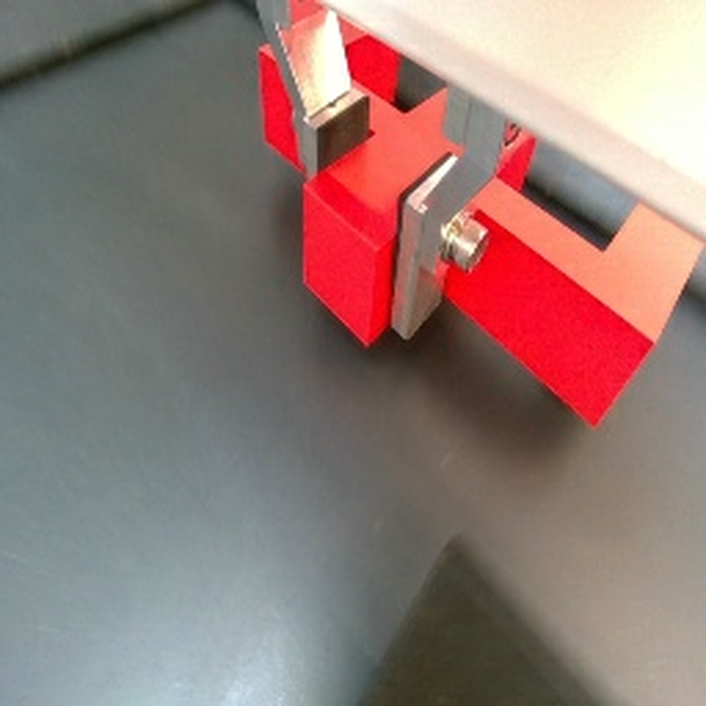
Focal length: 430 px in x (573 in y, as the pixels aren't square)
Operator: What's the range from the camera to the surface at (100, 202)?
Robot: 18.6 cm
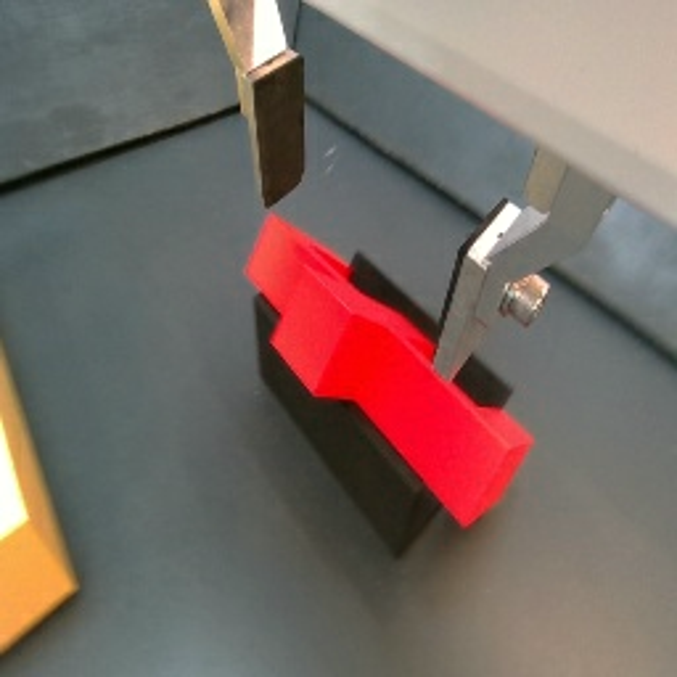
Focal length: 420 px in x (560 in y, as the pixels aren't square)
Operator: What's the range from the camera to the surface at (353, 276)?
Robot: 28.1 cm
